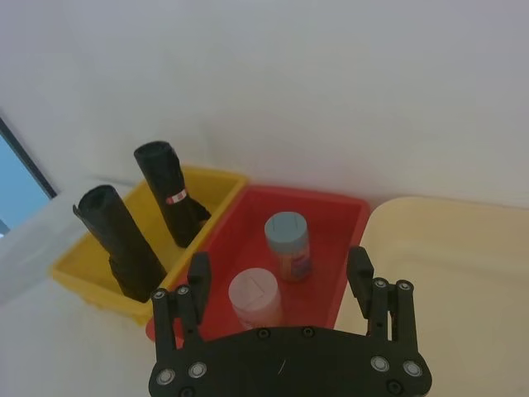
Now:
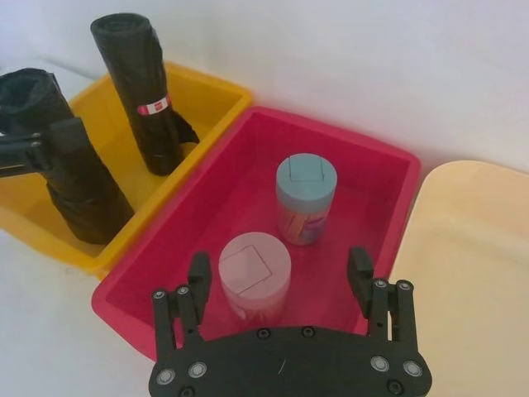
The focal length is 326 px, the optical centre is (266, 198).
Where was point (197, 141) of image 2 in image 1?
[209, 217]
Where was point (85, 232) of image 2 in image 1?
[135, 293]
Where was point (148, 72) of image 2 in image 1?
[171, 175]
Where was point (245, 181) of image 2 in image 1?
[249, 242]
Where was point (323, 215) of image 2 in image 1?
[303, 254]
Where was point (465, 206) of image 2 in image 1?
[415, 232]
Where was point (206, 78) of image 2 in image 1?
[212, 171]
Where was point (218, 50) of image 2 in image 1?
[217, 151]
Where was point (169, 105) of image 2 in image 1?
[187, 194]
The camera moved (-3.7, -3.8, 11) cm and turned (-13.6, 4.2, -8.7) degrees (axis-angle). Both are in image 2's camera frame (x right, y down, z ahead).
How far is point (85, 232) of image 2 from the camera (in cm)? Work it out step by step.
In image 1: (135, 293)
Lens distortion: small
Corrected for the turn = (135, 293) rotated by (13.6, -4.2, 8.7) degrees = (104, 193)
Parallax in y = 193 − 232 = -39 px
Pixels from centre = 193 − 198 = -5 px
Depth = (focal length × move down − pixels from centre × move ahead) ÷ parallax = (326 × (-3.8) − (-5) × 11) ÷ (-39) = (-1238.8 − (-55)) ÷ (-39) = -1183.8 ÷ (-39) = 30.4 cm
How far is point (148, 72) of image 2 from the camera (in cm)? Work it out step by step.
In image 1: (171, 175)
Lens distortion: small
Corrected for the turn = (171, 175) rotated by (13.6, -4.2, 8.7) degrees = (150, 75)
Parallax in y = 75 − 72 = 3 px, too small to triangulate
Depth ≈ 27.4 cm
